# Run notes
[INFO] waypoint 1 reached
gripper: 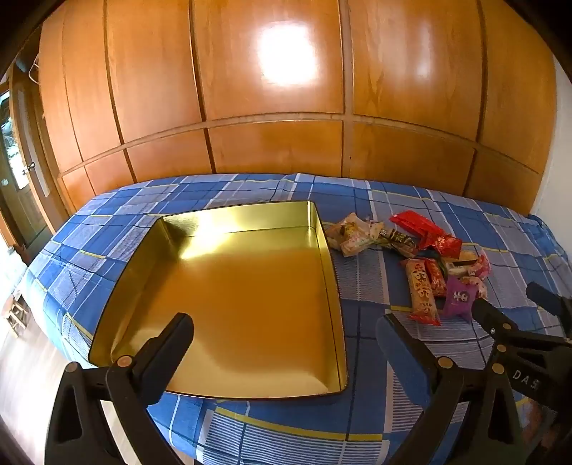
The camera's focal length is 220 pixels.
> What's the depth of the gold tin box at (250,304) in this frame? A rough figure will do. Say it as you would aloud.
Twenty-six centimetres
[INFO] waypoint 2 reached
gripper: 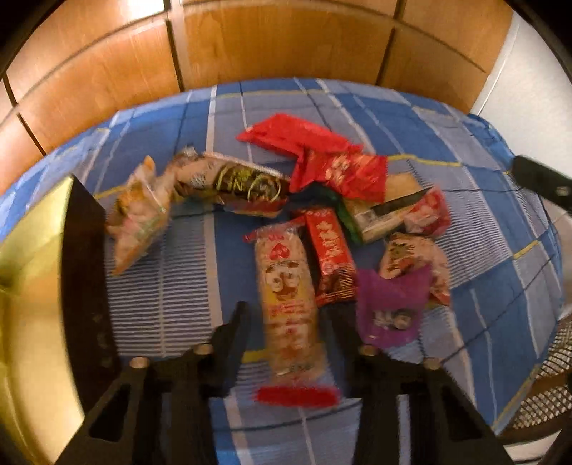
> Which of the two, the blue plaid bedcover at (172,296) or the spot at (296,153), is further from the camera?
The spot at (296,153)
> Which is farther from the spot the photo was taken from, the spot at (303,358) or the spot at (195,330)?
The spot at (195,330)
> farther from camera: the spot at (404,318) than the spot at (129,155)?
No
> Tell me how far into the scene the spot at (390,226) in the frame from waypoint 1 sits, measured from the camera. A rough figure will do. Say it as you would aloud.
Thirty-seven centimetres
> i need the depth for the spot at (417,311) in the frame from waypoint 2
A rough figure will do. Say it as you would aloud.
Eleven centimetres
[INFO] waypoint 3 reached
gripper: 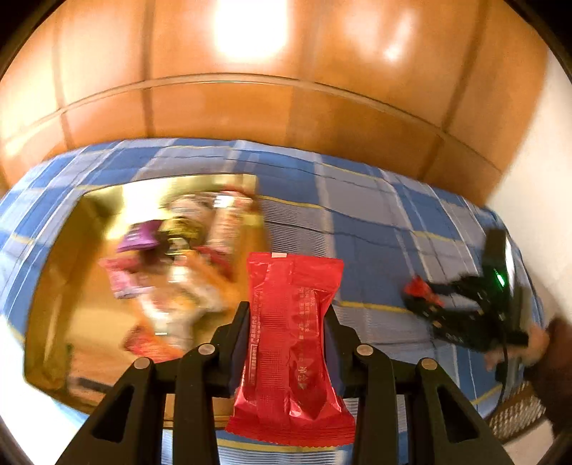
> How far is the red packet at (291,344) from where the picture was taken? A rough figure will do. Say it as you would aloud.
Ten centimetres
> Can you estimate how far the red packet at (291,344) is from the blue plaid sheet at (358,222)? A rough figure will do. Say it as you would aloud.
Twenty-eight centimetres
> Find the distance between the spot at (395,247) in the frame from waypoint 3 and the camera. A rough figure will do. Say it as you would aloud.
Thirty-two centimetres
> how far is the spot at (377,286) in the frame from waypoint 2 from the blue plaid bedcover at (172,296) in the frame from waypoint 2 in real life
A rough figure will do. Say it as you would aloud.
Thirteen centimetres
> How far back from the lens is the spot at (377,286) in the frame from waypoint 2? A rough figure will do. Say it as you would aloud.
Eleven centimetres
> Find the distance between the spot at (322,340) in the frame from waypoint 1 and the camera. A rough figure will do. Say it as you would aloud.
Twenty-two centimetres
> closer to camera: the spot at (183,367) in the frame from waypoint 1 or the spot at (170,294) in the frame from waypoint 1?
The spot at (183,367) in the frame from waypoint 1
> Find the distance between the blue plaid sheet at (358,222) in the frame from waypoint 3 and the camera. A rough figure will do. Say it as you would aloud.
Thirty-four centimetres
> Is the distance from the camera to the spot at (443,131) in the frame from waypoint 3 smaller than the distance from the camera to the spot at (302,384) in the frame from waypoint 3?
No
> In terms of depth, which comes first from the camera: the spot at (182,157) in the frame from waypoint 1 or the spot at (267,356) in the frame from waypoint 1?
The spot at (267,356) in the frame from waypoint 1
